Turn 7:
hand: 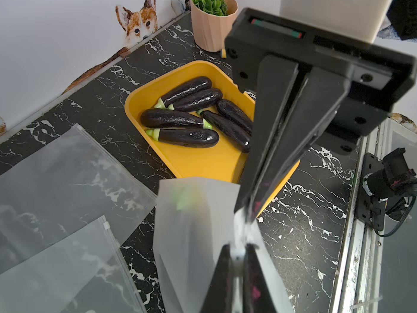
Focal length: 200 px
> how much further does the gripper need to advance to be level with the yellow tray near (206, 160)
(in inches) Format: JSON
{"value_in": 12.9}
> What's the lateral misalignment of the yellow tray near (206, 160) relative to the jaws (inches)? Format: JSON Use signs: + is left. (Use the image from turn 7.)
{"left_in": 2.8}
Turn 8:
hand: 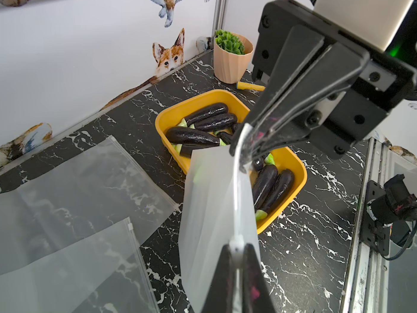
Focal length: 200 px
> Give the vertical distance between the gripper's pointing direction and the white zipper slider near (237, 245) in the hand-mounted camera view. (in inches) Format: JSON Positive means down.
{"down_in": -0.6}
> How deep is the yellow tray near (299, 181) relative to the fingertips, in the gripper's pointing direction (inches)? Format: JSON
{"value_in": 13.2}
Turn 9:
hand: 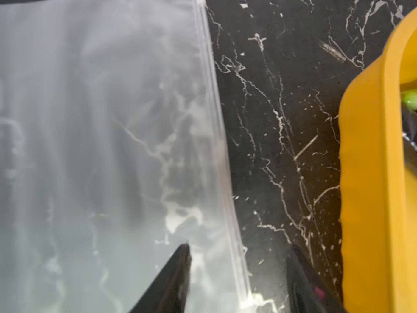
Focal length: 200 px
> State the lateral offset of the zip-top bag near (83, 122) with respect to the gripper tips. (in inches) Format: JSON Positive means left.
{"left_in": 4.6}
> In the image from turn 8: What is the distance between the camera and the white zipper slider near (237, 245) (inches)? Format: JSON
{"value_in": 3.2}
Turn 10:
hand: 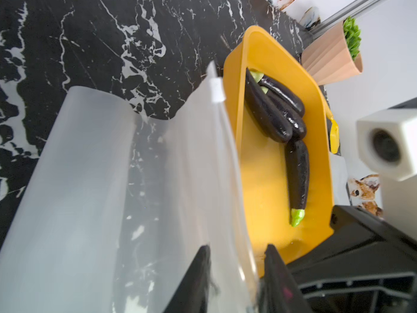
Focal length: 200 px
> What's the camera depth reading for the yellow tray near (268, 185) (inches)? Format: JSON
{"value_in": 14.0}
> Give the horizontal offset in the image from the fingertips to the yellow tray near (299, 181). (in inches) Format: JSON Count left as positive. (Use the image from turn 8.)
{"left_in": -5.9}
